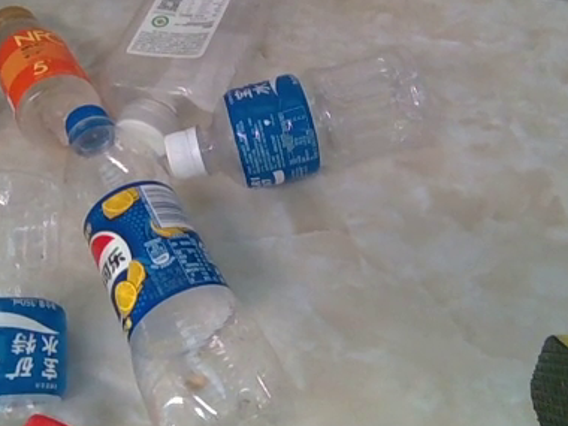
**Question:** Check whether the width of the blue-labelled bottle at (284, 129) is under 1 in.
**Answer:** nope

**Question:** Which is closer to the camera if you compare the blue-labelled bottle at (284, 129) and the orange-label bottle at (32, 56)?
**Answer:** the blue-labelled bottle

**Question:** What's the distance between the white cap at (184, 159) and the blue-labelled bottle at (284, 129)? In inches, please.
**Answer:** 2.5 in

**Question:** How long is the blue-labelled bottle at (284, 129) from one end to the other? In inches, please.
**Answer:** 6.2 in

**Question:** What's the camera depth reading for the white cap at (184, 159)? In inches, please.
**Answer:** 14.0 in

